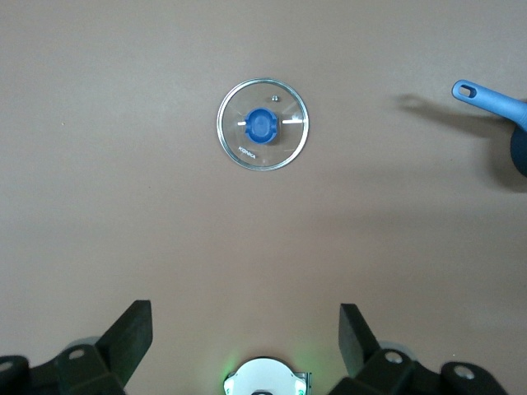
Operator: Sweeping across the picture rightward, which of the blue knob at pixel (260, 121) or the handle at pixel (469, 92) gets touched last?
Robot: the handle
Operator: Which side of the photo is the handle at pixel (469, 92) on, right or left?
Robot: right
